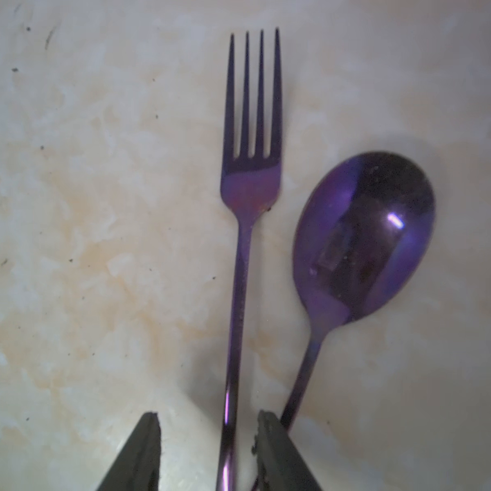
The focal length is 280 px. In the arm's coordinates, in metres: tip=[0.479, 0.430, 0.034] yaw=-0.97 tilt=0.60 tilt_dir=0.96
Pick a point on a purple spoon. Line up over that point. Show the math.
Purple spoon: pixel (365, 237)
Where the gripper would land: (230, 403)
Gap right in the picture ≈ 0.044 m
Gap up in the picture ≈ 0.054 m
Picture right, in the arm's axes = (cos(yaw), sin(yaw)) = (cos(-0.97), sin(-0.97)) = (0.565, -0.825)
Picture up, in the arm's axes = (-sin(yaw), cos(yaw)) = (0.825, 0.565)
Move = gap right · picture right + gap up · picture up = 0.044 · (0.565, -0.825) + 0.054 · (0.825, 0.565) = (0.069, -0.006) m
Goal = tip + move = (0.479, 0.430) + (0.069, -0.006) = (0.548, 0.424) m
Length of the move = √(0.069² + (-0.006)²) = 0.069 m
Lined up before moving (within 0.02 m)? 0.069 ≥ 0.02, so no
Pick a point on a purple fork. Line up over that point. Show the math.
Purple fork: pixel (249, 182)
Where the gripper would land: (230, 403)
Gap right in the picture ≈ 0.007 m
Gap up in the picture ≈ 0.076 m
Picture right, in the arm's axes = (cos(yaw), sin(yaw)) = (cos(-0.97), sin(-0.97)) = (0.565, -0.825)
Picture up, in the arm's axes = (-sin(yaw), cos(yaw)) = (0.825, 0.565)
Move = gap right · picture right + gap up · picture up = 0.007 · (0.565, -0.825) + 0.076 · (0.825, 0.565) = (0.067, 0.037) m
Goal = tip + move = (0.479, 0.430) + (0.067, 0.037) = (0.546, 0.467) m
Length of the move = √(0.067² + 0.037²) = 0.077 m
Lined up before moving (within 0.02 m)? 0.077 ≥ 0.02, so no
